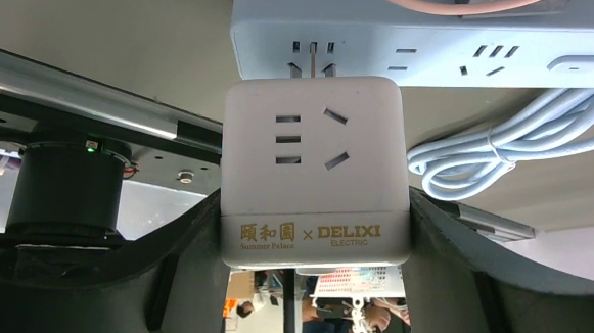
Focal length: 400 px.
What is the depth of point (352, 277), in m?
1.164
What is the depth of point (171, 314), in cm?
8.3
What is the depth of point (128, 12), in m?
0.166
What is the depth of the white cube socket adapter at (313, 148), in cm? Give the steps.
Actual size ~ 5.7 cm
Opposite edges: (312, 79), (316, 266)
Apparent size = sqrt((316 - 312)**2 + (266 - 79)**2) = 187 px
Distance from the camera = focal length * actual size / apparent size = 400 * 5.7 / 187 = 12.2 cm
